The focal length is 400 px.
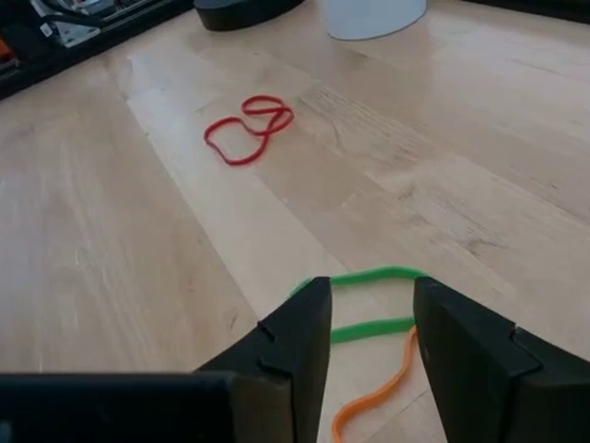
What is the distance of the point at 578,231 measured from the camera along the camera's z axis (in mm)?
163

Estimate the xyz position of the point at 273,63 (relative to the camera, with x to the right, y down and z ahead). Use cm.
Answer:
(-1.9, -14.8, 37.8)

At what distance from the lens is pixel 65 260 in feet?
0.879

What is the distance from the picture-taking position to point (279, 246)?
0.216m

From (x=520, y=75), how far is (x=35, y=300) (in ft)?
1.102

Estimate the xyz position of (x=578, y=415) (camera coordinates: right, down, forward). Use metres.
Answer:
(0.032, 0.022, 0.042)

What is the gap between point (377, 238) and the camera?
0.198m

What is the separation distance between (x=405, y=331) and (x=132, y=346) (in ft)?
0.435

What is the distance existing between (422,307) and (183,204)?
0.205m

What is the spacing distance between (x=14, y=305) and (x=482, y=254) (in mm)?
268

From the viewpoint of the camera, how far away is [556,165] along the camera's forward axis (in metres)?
0.191

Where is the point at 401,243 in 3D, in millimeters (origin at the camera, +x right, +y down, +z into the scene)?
(52, 11, 191)

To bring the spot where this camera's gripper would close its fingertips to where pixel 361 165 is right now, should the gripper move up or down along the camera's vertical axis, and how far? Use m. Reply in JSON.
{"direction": "up", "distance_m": 0.053}

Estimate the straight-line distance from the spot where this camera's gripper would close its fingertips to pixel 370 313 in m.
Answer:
0.068

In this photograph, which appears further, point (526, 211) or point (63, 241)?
point (63, 241)

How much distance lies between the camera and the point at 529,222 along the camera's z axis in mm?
175

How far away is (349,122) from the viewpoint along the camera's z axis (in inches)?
10.78

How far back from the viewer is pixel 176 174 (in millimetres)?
298

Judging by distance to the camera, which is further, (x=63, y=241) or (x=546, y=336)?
(x=63, y=241)

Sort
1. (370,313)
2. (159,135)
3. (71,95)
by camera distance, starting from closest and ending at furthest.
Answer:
(370,313), (159,135), (71,95)

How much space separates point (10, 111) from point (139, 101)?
21.2cm

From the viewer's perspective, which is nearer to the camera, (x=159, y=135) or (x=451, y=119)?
(x=451, y=119)

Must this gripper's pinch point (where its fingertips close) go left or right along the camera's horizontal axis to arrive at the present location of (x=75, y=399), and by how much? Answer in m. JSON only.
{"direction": "left", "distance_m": 0.040}

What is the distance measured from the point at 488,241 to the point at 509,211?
0.022 meters

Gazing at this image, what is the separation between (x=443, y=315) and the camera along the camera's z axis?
0.081 m

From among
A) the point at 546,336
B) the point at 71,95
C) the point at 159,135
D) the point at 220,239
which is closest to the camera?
the point at 546,336

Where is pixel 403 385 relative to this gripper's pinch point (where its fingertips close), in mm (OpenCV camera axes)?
(20, 42, 38)
